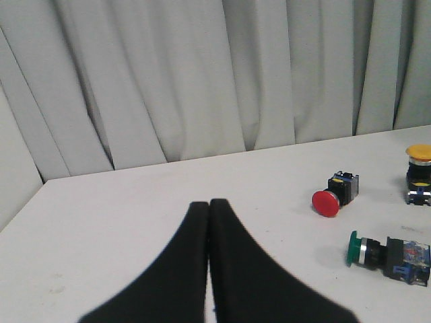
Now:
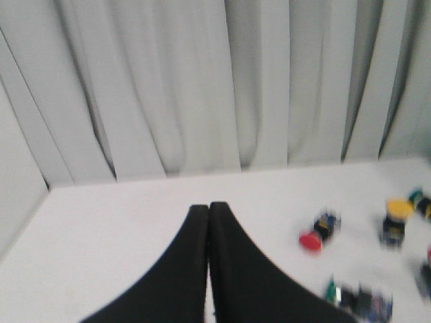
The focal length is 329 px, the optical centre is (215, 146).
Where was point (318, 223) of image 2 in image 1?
[332, 179]
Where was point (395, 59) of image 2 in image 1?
[398, 9]
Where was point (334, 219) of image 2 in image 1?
[350, 174]
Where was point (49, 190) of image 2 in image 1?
[43, 181]
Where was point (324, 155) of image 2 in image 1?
[333, 127]
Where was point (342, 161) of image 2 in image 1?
[354, 132]
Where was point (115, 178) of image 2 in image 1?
[113, 166]
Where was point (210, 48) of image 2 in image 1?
[201, 11]
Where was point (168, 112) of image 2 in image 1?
[164, 87]
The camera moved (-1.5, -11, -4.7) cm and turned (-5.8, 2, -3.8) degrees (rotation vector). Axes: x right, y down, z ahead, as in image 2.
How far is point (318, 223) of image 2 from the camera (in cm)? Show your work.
Same point in image 1: (332, 179)
Lens distortion: small
Corrected for the turn = (332, 179) rotated by (5.8, -2, 3.8) degrees = (317, 153)
Parallax in y = 153 - 223 = -70 px
Pixels from centre = 153 - 146 = 7 px
Depth = (focal length * move down - pixels from centre * move ahead) / parallax = (329 * (-11) - 7 * (-4.7)) / (-70) = (-3619 - (-32.9)) / (-70) = -3586.1 / (-70) = 51.2 cm
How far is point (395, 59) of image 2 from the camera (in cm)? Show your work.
Same point in image 1: (398, 9)
Lens distortion: small
Corrected for the turn = (398, 9) rotated by (5.8, -2, 3.8) degrees = (401, -16)
Parallax in y = -16 - 59 = -75 px
Pixels from centre = -16 - 146 = -162 px
Depth = (focal length * move down - pixels from centre * move ahead) / parallax = (329 * (-11) - (-162) * (-4.7)) / (-75) = (-3619 - 761.4) / (-75) = -4380.4 / (-75) = 58.4 cm
